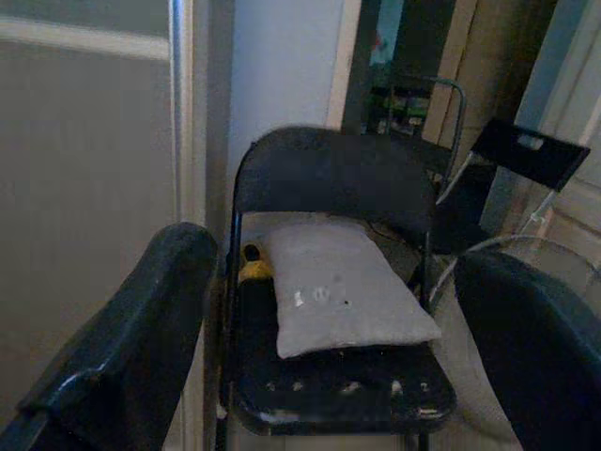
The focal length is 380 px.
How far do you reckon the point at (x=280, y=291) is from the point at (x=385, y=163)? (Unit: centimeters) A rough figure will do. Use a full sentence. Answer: The point at (x=280, y=291) and the point at (x=385, y=163) are 34 centimeters apart.
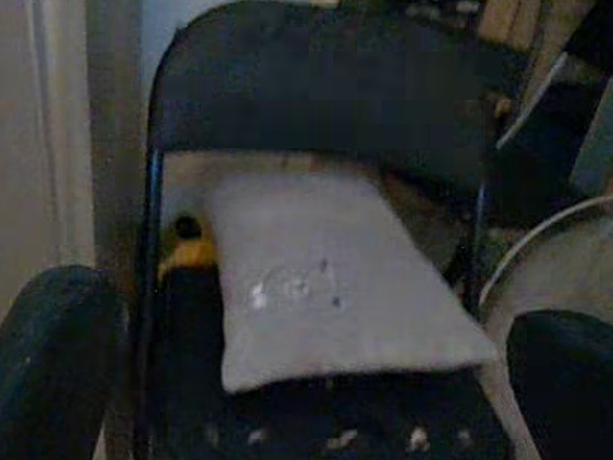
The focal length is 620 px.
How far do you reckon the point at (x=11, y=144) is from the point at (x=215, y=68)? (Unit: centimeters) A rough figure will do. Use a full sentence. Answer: The point at (x=11, y=144) and the point at (x=215, y=68) are 26 centimeters apart.
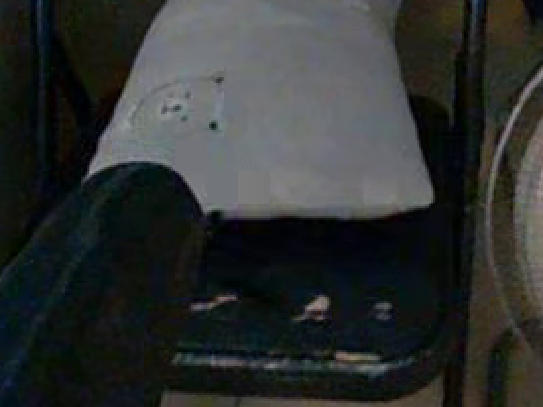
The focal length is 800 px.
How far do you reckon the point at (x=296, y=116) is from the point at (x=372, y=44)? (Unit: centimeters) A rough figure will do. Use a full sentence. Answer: The point at (x=296, y=116) and the point at (x=372, y=44) are 12 centimeters apart.
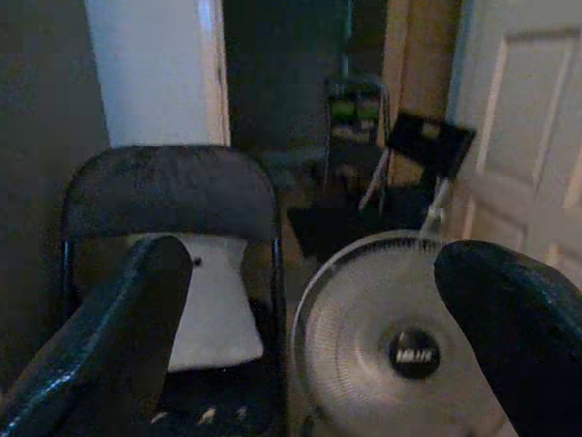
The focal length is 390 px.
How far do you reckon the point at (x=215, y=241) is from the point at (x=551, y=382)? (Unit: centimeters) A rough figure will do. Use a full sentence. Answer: The point at (x=215, y=241) and the point at (x=551, y=382) are 79 centimeters apart.
